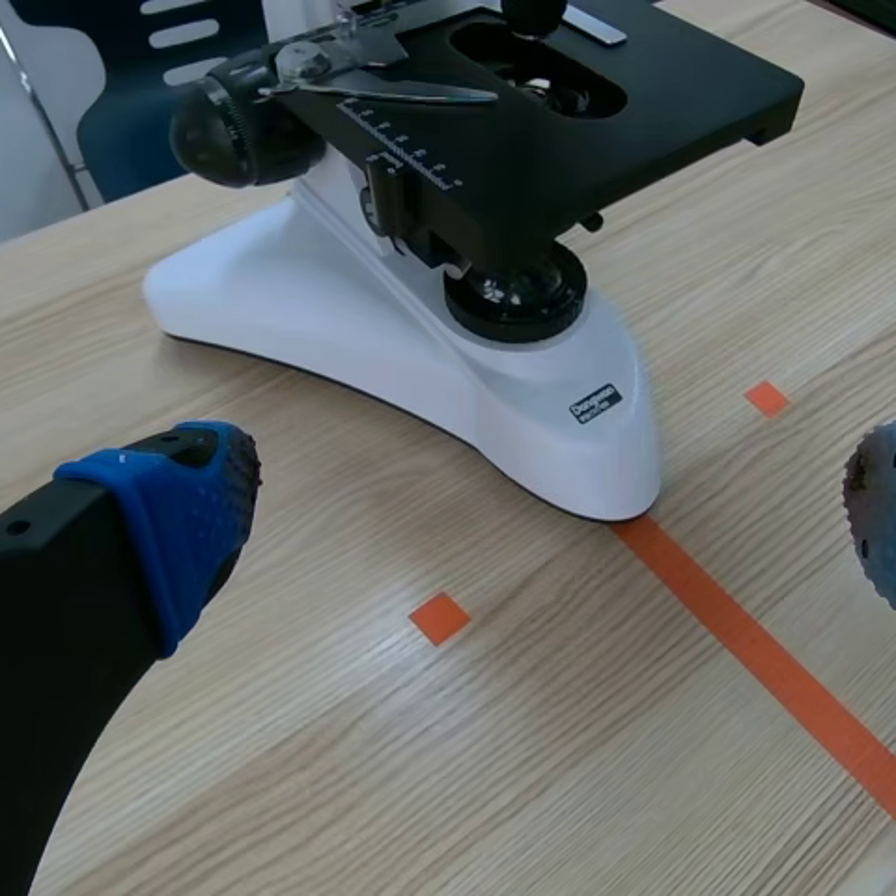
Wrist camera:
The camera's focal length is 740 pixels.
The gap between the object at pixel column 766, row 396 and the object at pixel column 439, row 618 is 19.8cm.
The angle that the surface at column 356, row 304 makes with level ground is 29°.
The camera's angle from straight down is 37°.
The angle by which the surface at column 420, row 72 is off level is 4°.
